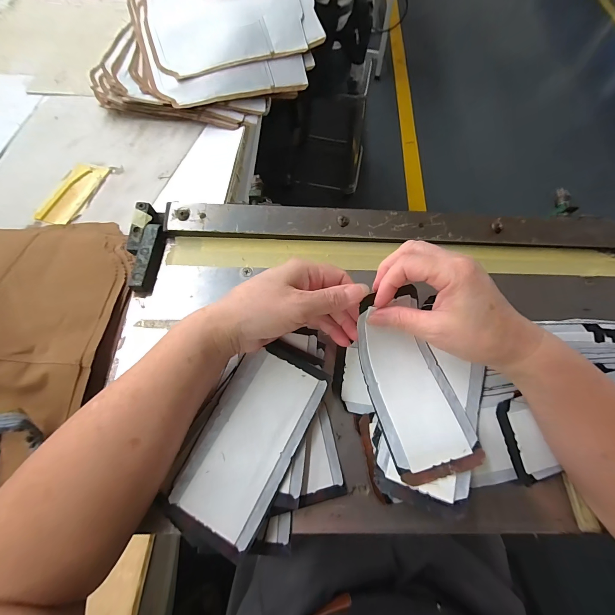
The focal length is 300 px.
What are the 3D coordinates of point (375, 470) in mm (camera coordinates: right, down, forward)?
(57, 136, 252)

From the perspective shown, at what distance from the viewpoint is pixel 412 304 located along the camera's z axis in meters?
0.29

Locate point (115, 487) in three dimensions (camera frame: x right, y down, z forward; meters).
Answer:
(-0.122, 0.114, 0.192)

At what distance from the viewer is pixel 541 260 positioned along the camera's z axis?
1.163 ft

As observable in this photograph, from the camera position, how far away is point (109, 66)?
0.63 meters

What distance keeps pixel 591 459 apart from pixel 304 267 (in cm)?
25.0

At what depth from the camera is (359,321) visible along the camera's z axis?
10.52 inches

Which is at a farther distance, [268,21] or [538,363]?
[268,21]

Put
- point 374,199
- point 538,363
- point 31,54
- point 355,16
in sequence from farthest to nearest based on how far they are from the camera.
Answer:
point 374,199, point 355,16, point 31,54, point 538,363

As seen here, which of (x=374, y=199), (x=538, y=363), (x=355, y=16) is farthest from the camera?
(x=374, y=199)

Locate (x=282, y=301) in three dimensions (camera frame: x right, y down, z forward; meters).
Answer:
(-0.018, -0.005, 0.223)

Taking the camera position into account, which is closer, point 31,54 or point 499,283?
point 499,283

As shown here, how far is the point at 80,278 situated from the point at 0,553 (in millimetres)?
333

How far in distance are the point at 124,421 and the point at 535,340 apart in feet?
0.95

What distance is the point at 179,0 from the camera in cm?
67.6

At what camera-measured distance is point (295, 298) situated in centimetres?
22.7

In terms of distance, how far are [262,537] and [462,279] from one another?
0.806ft

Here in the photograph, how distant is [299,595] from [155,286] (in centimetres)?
37.8

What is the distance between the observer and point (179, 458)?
0.810 ft

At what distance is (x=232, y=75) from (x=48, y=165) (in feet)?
1.31

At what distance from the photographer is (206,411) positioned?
0.26m

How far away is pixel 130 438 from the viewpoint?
198 mm

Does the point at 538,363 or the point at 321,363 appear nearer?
the point at 538,363
